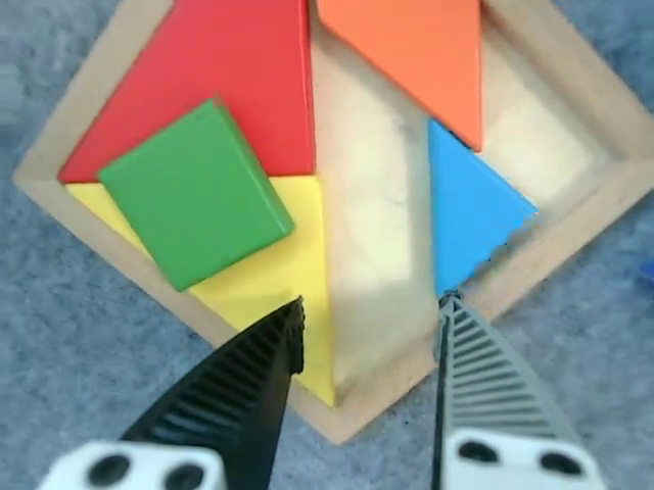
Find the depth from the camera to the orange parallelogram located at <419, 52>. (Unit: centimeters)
10 cm
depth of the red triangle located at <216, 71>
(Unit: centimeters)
11 cm
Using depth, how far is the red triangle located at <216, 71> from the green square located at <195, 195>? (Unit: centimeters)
3 cm
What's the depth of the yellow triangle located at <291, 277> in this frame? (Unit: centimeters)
12 cm
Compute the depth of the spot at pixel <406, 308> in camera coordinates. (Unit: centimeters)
13 cm
